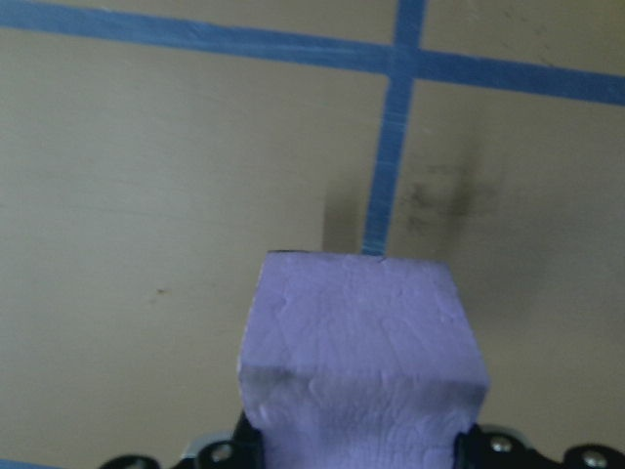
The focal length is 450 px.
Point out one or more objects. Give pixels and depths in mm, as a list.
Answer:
- block (361, 362): 123 mm

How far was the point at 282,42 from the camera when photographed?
0.163 m

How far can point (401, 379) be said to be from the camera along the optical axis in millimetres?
119

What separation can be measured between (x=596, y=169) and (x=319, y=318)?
0.404ft

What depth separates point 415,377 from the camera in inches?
4.67

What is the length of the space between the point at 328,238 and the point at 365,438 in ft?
0.280

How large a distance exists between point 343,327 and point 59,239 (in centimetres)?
14.2

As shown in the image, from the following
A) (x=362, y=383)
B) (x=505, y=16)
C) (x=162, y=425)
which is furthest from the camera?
(x=162, y=425)

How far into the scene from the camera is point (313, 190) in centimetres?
18.3

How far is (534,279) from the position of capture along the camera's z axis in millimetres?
192

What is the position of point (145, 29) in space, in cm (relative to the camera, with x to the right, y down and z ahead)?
(-6.3, -7.5, 16.5)

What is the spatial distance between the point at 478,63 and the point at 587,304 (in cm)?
11.4

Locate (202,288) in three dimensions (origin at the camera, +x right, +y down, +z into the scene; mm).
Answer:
(-51, 25, 204)

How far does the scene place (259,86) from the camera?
17.0cm

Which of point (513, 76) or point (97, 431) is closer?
point (513, 76)

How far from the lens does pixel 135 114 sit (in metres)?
0.177

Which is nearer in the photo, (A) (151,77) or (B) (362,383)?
(B) (362,383)

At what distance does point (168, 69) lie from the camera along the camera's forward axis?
0.556 feet
